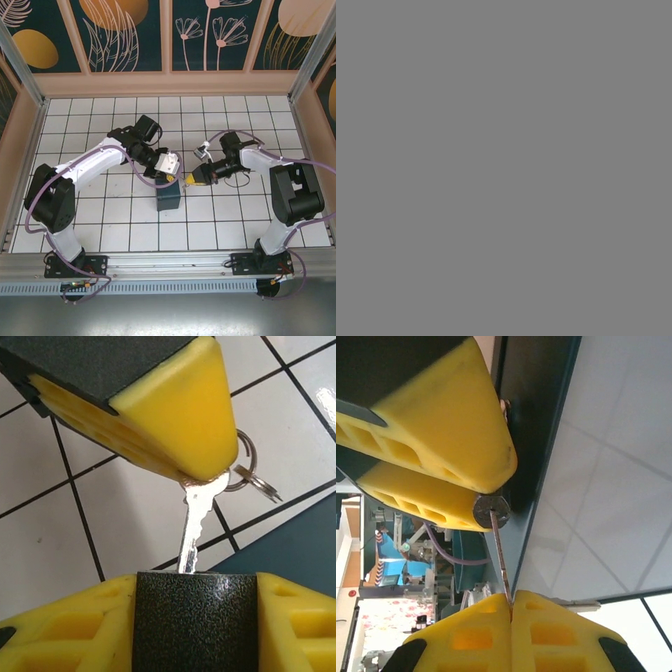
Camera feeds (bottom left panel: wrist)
estimated depth of the small pebbled padlock at (193, 613): 8.2 cm
the thin metal key at (192, 521) in-plane gripper correction: 0.0 cm left; 1.5 cm up
fingers to the thin metal key at (192, 521) forward along the gripper's pointing direction: 1.4 cm
